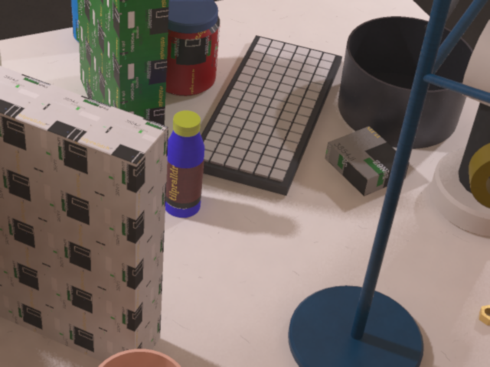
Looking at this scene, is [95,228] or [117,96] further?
[117,96]

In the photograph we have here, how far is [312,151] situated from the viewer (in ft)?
4.09

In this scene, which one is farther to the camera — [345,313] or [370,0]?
[370,0]

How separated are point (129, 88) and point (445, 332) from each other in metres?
0.44

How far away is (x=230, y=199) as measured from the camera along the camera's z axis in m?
1.17

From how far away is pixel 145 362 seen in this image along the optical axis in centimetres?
86.7

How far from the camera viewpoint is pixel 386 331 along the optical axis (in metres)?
1.02

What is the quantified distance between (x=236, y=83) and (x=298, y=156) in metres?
0.16

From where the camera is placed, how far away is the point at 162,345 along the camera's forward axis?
99.8 cm

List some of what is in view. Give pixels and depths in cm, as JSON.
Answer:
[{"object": "jar", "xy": [192, 47], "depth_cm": 124.8}, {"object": "box", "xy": [362, 160], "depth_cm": 119.7}]

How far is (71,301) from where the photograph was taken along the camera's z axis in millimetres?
935

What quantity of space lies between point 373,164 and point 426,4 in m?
2.27

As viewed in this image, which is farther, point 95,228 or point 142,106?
point 142,106

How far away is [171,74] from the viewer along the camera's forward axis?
1.28 meters

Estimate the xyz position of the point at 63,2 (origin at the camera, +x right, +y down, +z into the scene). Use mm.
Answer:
(-588, -588, 3153)

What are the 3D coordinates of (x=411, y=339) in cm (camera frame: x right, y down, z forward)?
(17.4, 16.3, 101.4)

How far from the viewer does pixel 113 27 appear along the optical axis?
1063 mm

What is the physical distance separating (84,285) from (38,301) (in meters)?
0.08
